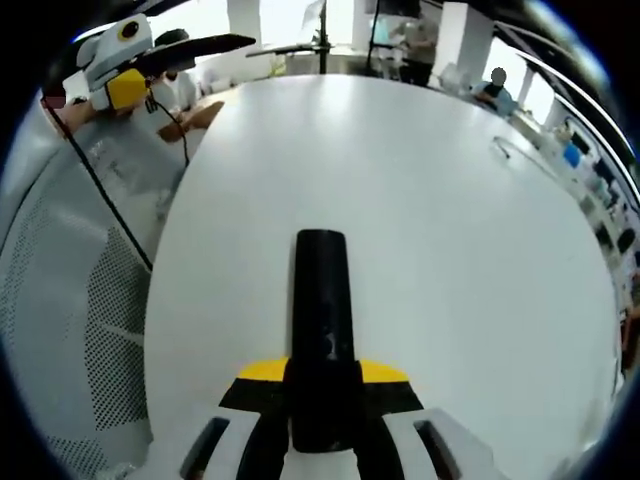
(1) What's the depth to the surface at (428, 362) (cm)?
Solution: Roughly 12.1 cm from the viewpoint.
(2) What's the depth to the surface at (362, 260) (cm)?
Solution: Roughly 15.9 cm from the viewpoint.
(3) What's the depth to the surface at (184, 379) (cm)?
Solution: Roughly 10.8 cm from the viewpoint.
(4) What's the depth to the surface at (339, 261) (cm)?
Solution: Roughly 13.6 cm from the viewpoint.
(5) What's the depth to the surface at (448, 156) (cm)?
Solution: Roughly 25.0 cm from the viewpoint.
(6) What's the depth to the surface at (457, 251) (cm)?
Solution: Roughly 16.6 cm from the viewpoint.
